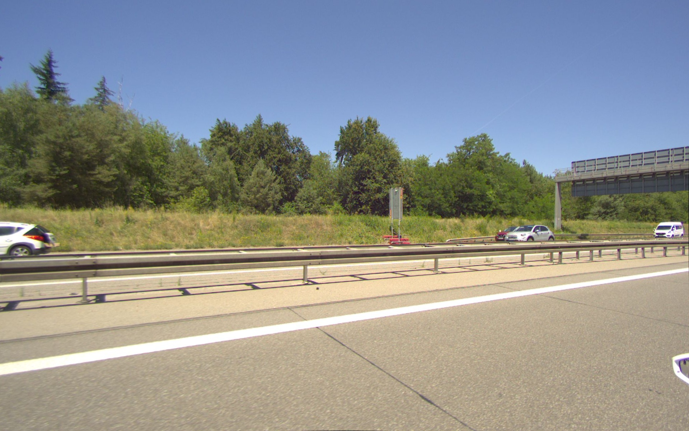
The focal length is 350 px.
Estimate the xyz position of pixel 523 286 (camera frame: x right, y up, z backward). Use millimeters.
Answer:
(3707, -1381, -7447)

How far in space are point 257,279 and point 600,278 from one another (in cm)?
822

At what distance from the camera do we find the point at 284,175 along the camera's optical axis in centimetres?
5702

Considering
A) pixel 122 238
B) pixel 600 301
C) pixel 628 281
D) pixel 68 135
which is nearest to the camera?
pixel 600 301

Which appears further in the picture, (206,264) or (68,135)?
(68,135)

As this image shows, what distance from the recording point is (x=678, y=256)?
1427 cm

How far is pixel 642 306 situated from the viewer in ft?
19.6

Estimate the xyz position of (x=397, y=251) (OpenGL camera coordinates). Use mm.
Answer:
(1263, -801, -8788)

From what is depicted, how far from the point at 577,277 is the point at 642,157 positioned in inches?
1719

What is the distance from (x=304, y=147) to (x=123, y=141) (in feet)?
98.3

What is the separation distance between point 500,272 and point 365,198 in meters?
40.3

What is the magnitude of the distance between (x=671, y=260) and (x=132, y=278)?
1702 centimetres

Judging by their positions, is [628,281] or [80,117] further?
[80,117]

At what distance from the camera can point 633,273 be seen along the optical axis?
31.0 feet

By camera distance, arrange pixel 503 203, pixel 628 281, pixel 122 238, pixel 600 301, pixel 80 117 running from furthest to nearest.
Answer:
pixel 503 203, pixel 80 117, pixel 122 238, pixel 628 281, pixel 600 301

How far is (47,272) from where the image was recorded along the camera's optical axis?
5352 mm

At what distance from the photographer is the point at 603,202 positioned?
75.0m

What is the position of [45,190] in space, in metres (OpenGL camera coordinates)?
(-25.78, 2.28, -30.16)

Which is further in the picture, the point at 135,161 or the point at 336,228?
the point at 135,161

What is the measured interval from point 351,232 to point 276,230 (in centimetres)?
687

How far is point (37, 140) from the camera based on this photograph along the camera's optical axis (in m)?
32.9

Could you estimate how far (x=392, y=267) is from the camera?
994 centimetres

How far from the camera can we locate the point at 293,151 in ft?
211
